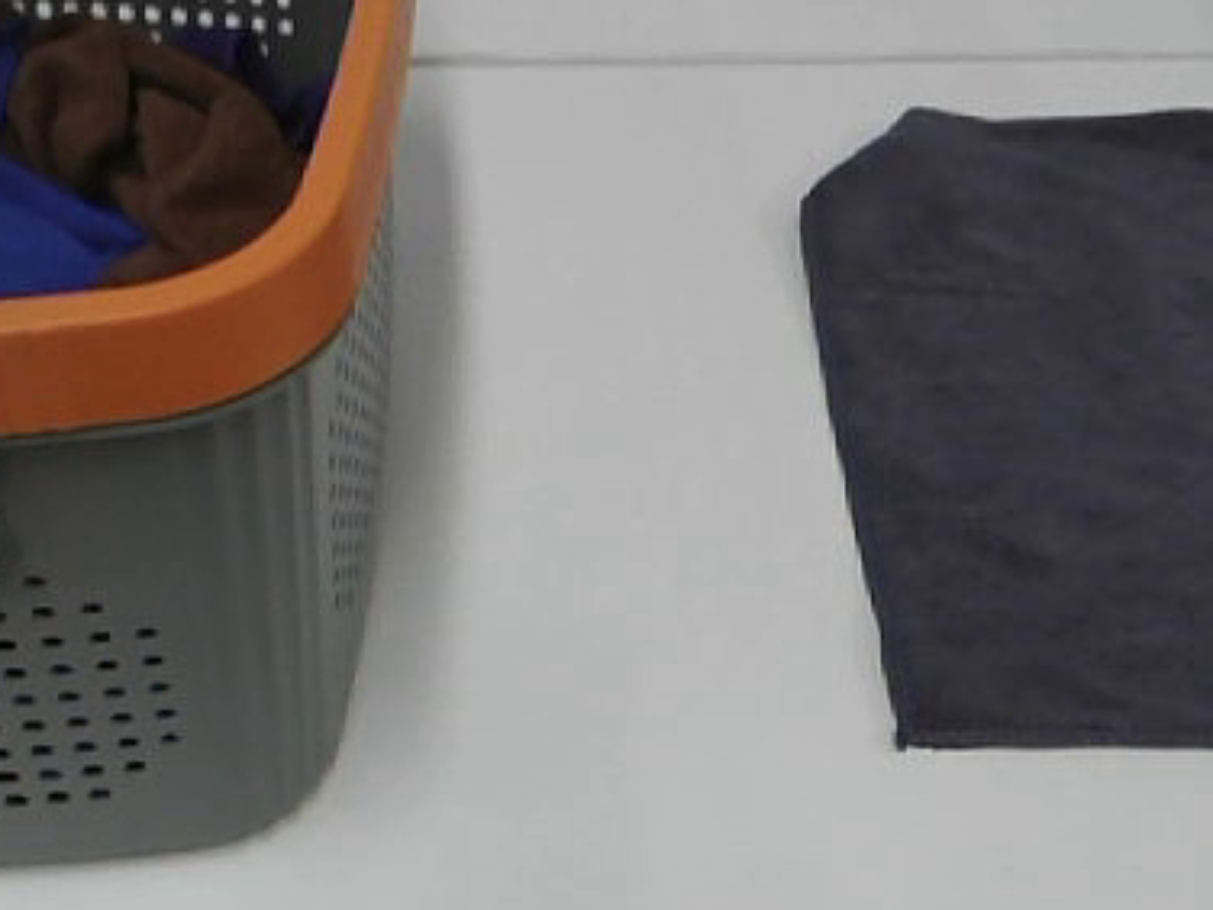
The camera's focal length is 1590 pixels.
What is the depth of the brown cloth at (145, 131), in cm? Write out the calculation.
True span ~ 6.5 cm
Edge pixels: (74, 188), (220, 72)
Span in the image = sqrt((220 - 74)**2 + (188 - 72)**2) = 186 px
Distance from the camera = focal length * true span / span in the image = 1590 * 6.5 / 186 = 55.6 cm
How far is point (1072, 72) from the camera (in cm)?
71.9
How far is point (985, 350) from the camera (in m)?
0.591
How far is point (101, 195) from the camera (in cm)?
54.9
